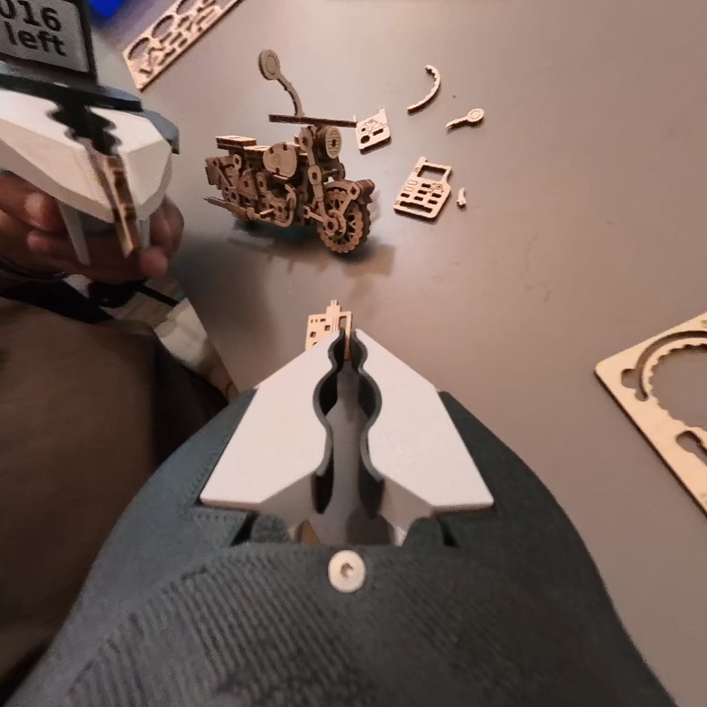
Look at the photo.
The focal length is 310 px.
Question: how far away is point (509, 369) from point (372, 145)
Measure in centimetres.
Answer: approximately 16.8 cm

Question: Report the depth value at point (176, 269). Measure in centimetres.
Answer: approximately 23.9 cm

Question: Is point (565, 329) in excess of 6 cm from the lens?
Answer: yes

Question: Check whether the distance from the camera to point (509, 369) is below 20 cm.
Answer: yes

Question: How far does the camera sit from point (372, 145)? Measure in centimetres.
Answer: approximately 20.6 cm

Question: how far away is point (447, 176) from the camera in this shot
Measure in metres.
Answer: approximately 0.182 m

